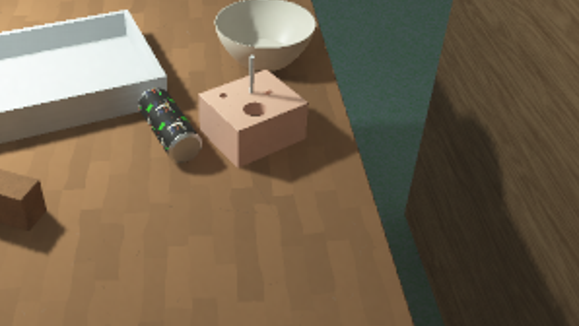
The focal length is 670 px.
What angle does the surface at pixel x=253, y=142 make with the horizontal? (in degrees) 90
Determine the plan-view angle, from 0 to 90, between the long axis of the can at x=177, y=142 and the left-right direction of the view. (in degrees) 60
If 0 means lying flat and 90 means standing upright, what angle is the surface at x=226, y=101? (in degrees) 1
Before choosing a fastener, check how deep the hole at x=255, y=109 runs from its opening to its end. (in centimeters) 2.3
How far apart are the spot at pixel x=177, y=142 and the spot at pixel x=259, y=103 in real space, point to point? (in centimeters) 13.5
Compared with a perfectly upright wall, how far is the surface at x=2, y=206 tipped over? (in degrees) 1
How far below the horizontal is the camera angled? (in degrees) 41
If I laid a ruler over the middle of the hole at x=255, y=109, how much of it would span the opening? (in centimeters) 3.5
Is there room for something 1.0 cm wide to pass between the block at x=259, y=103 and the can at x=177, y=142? yes
